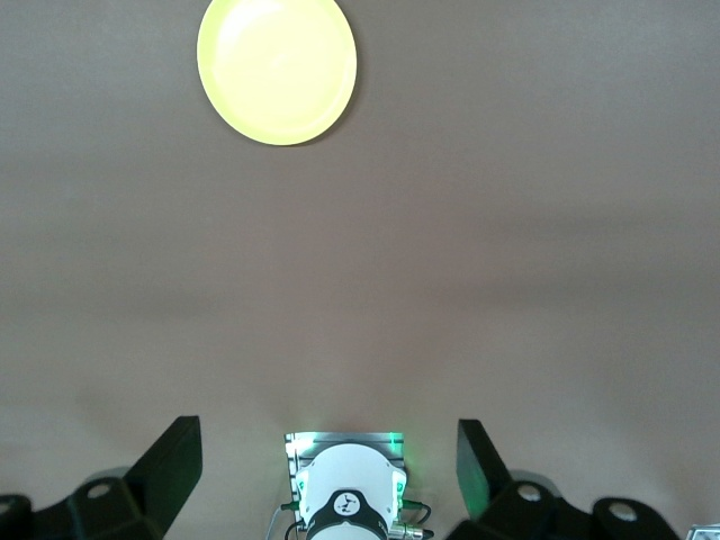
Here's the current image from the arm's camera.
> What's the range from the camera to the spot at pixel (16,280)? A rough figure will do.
Estimated at 63 centimeters.
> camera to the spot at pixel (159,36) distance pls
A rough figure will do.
Its depth is about 51 centimeters.
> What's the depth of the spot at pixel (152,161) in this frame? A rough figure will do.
It's 57 centimeters away.
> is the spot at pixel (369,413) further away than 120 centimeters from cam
No.
